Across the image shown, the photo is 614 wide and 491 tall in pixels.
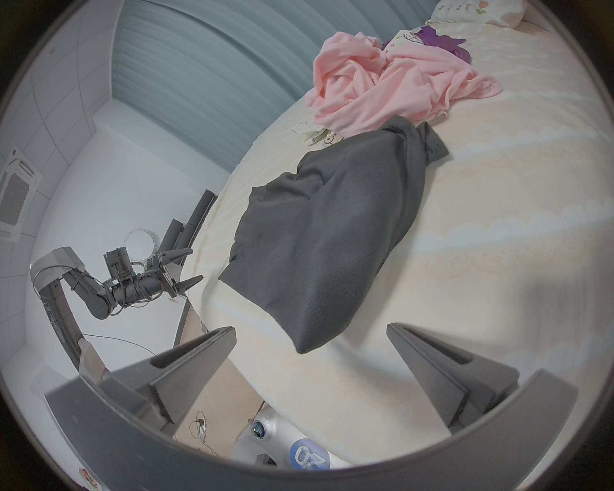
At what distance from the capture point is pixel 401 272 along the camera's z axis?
10.1 centimetres

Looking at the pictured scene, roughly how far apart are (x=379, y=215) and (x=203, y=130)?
8.646 ft

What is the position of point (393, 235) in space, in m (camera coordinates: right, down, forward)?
(0.059, -0.008, 0.104)

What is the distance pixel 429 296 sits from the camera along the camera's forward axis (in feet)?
0.27

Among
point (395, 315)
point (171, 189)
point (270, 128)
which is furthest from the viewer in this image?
point (171, 189)

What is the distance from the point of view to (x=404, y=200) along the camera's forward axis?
0.11 m

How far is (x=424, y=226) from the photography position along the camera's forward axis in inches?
4.02

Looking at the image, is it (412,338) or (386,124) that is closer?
(412,338)

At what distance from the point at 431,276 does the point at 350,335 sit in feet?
0.22

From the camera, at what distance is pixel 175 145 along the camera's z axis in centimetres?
184.2

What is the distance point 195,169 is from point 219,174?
0.40m

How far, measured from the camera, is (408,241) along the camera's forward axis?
10.6 cm

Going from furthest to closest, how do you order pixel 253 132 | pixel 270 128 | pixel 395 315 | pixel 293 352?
pixel 253 132 > pixel 270 128 > pixel 293 352 > pixel 395 315

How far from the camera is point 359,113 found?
148 mm

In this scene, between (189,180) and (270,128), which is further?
(189,180)

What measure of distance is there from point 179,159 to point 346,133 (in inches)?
113.30

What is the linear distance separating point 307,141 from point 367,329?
1.130 feet

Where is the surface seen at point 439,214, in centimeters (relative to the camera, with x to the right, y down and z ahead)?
(9.4, -2.3, 9.7)

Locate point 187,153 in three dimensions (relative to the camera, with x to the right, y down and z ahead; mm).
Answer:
(-1813, -1419, 1988)

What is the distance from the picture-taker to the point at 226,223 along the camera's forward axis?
544 millimetres

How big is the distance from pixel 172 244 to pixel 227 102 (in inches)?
76.64

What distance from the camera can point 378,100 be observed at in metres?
0.13
